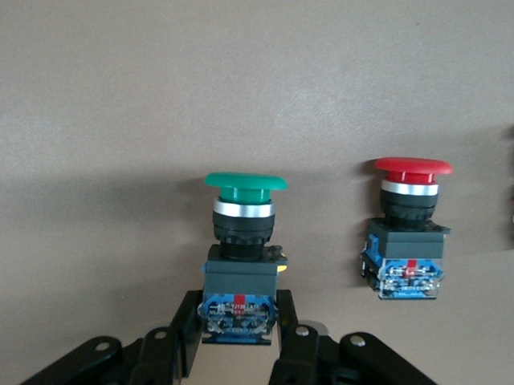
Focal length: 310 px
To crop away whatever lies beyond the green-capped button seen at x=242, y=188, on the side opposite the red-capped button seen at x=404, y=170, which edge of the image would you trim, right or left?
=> left
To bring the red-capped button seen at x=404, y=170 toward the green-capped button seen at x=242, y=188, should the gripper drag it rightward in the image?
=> no
